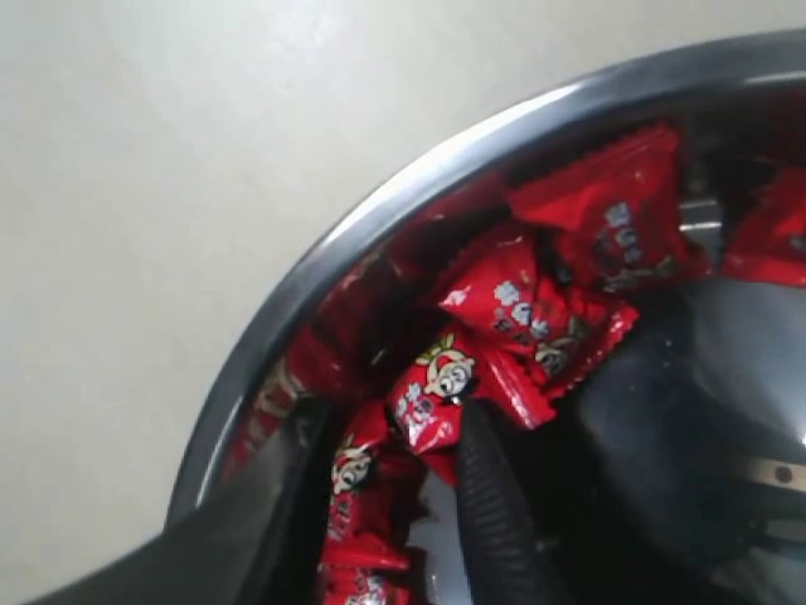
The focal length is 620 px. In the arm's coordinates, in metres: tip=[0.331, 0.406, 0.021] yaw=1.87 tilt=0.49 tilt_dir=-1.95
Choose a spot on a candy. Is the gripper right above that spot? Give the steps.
Candy: at (611, 208)
Going straight down, the gripper lands at: (408, 434)
Error right in the image ≈ 0.037 m
Error up in the image ≈ 0.046 m
Image right, in the arm's axes = (cos(yaw), sin(yaw)) = (cos(1.87), sin(1.87)) = (-0.295, 0.956)
Image up, in the arm's axes = (-sin(yaw), cos(yaw)) = (-0.956, -0.295)
Move = error right · image right + error up · image up = 0.037 · (-0.295, 0.956) + 0.046 · (-0.956, -0.295) = (-0.055, 0.022) m
New position = tip + move = (0.331, 0.406) + (-0.055, 0.022) = (0.276, 0.428) m
Length of the move = √((-0.055)² + 0.022²) = 0.059 m
Lined up (within 0.02 m)? 0.059 ≥ 0.02, so no
